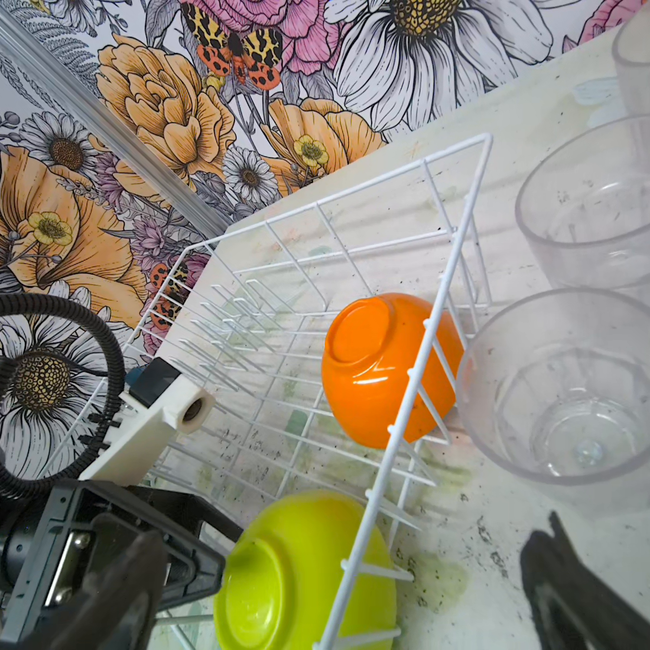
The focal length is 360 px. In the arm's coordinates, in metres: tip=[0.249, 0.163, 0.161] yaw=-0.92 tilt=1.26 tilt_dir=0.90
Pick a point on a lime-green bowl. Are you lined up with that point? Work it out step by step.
Lime-green bowl: at (283, 574)
Where the gripper would land if lowered straight down: (516, 614)
Offset right in the image ≈ -0.090 m
Offset up in the image ≈ 0.016 m
Image right, in the arm's axes = (cos(yaw), sin(yaw)) = (cos(-0.92), sin(-0.92)) = (0.606, -0.796)
Image up, in the arm's axes = (-sin(yaw), cos(yaw)) = (0.796, 0.606)
Move = offset right × image right + offset up × image up = -0.090 × (0.606, -0.796) + 0.016 × (0.796, 0.606) = (-0.042, 0.081) m
New position = tip + move = (0.249, 0.163) + (-0.042, 0.081) = (0.207, 0.244) m
Length of the move = √((-0.042)² + 0.081²) = 0.091 m
Lined up (within 0.02 m)? 0.091 ≥ 0.02, so no
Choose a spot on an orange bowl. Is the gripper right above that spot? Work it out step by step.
Orange bowl: at (376, 330)
Where the gripper would land if lowered straight down: (516, 614)
Offset right in the image ≈ -0.025 m
Offset up in the image ≈ 0.144 m
Image right, in the arm's axes = (cos(yaw), sin(yaw)) = (cos(-0.92), sin(-0.92)) = (0.606, -0.796)
Image up, in the arm's axes = (-sin(yaw), cos(yaw)) = (0.796, 0.606)
Move = offset right × image right + offset up × image up = -0.025 × (0.606, -0.796) + 0.144 × (0.796, 0.606) = (0.099, 0.107) m
New position = tip + move = (0.249, 0.163) + (0.099, 0.107) = (0.348, 0.270) m
Length of the move = √(0.099² + 0.107²) = 0.146 m
Lined up (within 0.02 m)? 0.146 ≥ 0.02, so no
